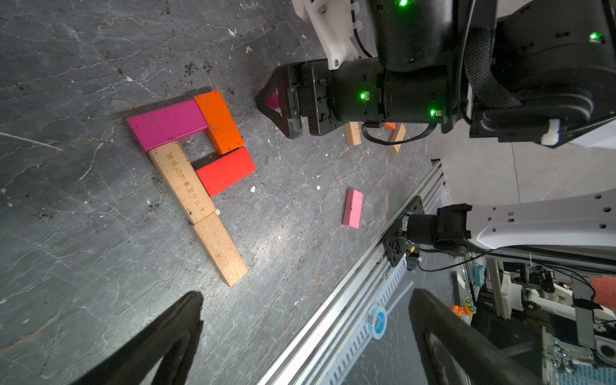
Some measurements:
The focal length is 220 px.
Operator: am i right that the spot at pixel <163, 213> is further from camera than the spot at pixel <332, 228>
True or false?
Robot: false
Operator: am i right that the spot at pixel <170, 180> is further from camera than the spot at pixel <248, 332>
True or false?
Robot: false
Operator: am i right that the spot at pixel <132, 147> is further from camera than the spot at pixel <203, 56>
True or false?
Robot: false
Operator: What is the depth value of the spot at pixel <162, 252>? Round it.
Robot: It's about 21 centimeters away.
